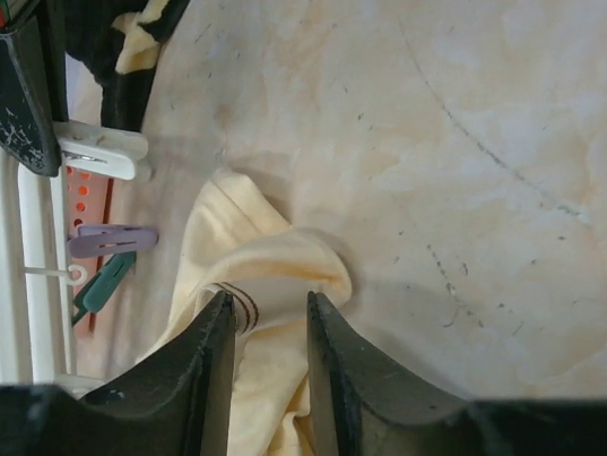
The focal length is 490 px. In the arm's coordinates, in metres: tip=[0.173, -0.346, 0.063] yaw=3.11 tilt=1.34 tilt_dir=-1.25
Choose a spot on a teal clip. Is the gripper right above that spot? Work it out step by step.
Teal clip: at (104, 283)
Going straight down, the gripper lands at: (381, 314)
Error right in the image ≈ -0.231 m
Error up in the image ≈ 0.045 m
Image right, in the arm's axes = (cos(yaw), sin(yaw)) = (cos(3.11), sin(3.11)) = (-1.000, 0.032)
Image up, in the arm's axes = (-sin(yaw), cos(yaw)) = (-0.032, -1.000)
Move = error right · image right + error up · image up = -0.231 · (-1.000, 0.032) + 0.045 · (-0.032, -1.000) = (0.230, -0.052) m
Goal = tip + move = (0.173, -0.346) + (0.230, -0.052) = (0.403, -0.398) m
Distance to move = √(0.230² + (-0.052)²) = 0.236 m
Lined up (within 0.02 m)? 0.236 ≥ 0.02, so no
